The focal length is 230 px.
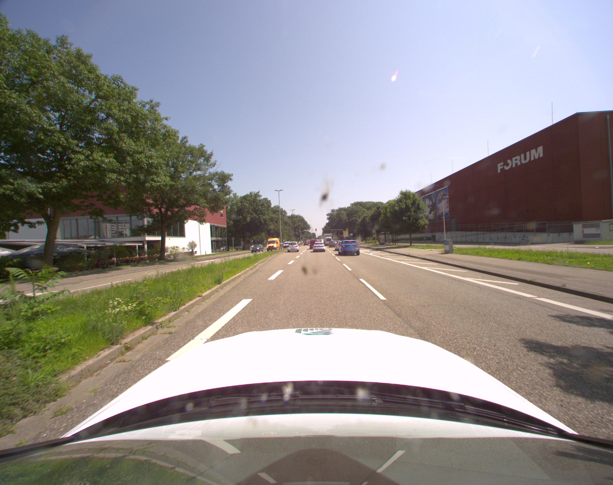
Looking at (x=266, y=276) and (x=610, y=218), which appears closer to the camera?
(x=266, y=276)

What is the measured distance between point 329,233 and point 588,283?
6809 cm

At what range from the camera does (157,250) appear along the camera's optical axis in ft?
106

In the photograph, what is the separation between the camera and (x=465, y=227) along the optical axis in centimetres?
3907

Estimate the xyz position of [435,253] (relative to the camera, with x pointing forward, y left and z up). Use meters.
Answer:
(19.16, -10.42, -0.99)

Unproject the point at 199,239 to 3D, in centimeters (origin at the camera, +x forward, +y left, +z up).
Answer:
(5016, 2438, 39)

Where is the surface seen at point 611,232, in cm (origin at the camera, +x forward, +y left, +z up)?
(1773, -2327, 67)

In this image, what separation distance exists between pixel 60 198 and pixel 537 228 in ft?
146

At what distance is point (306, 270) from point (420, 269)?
5.71 meters

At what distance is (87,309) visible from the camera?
410 centimetres

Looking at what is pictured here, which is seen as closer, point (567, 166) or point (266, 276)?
point (266, 276)

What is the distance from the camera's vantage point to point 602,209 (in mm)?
21606

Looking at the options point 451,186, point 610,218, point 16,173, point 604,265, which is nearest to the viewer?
point 604,265

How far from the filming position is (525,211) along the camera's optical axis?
27518 millimetres

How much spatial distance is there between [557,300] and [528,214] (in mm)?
29969

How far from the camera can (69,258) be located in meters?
20.8

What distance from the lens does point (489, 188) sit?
3314 centimetres

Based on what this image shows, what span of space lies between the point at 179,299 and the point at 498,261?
14.4m

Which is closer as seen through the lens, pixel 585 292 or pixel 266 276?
pixel 585 292

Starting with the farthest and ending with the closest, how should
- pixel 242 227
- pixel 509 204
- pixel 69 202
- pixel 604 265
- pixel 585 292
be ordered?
pixel 242 227 > pixel 509 204 > pixel 69 202 > pixel 604 265 > pixel 585 292

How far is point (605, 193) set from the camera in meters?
21.6

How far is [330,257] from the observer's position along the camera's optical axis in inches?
819

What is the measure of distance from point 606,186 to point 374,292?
1209 inches
